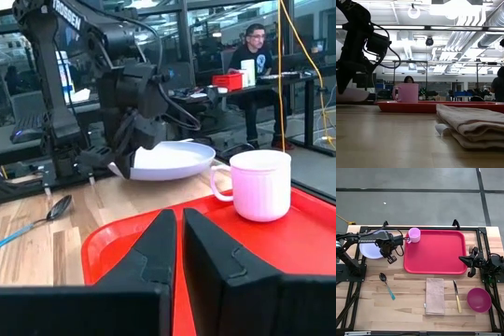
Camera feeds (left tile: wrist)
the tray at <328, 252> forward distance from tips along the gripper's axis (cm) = 21.8
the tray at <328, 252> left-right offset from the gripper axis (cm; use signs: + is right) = 21.4
